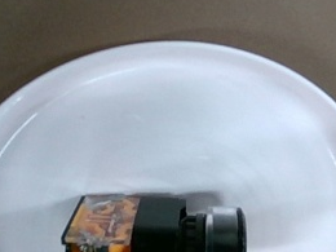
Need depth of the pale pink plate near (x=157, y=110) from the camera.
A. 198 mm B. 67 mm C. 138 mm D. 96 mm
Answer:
A. 198 mm
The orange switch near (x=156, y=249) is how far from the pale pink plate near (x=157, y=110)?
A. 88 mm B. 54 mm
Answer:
B. 54 mm
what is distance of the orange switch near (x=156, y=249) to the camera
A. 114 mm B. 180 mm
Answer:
B. 180 mm
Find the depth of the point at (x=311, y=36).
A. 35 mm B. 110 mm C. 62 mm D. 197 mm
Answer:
D. 197 mm
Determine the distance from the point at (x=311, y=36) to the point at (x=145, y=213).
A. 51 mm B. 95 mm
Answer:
B. 95 mm
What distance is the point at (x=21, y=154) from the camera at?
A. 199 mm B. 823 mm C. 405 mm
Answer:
A. 199 mm
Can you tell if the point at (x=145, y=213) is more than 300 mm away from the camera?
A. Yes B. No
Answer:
B. No
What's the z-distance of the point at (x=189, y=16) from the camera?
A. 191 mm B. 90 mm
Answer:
A. 191 mm
